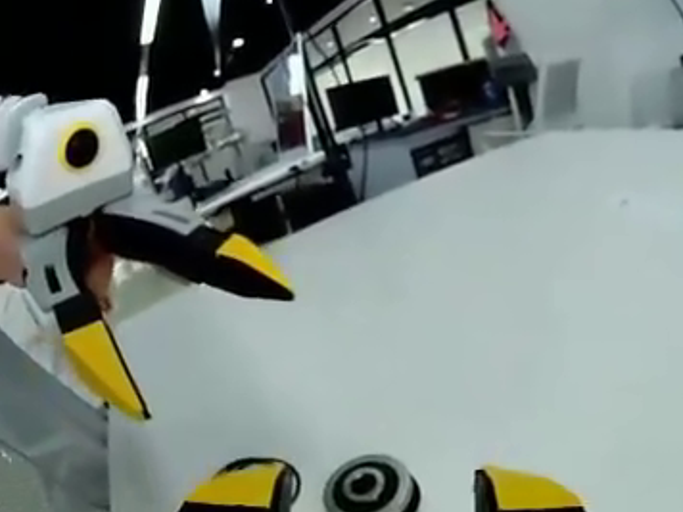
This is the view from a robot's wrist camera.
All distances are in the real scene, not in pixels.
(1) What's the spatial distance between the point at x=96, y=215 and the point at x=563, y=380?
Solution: 0.3 meters.
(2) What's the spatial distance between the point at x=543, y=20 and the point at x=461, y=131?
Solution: 1.0 meters.
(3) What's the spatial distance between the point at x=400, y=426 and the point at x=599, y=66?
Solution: 2.5 meters.
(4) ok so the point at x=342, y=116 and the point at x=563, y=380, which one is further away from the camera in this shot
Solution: The point at x=342, y=116.
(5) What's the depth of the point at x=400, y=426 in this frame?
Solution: 0.2 meters.
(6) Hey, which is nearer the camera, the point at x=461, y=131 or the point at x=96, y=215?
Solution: The point at x=96, y=215.
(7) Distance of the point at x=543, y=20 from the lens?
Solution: 1.9 meters.
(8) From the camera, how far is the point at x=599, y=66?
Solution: 1.8 meters.
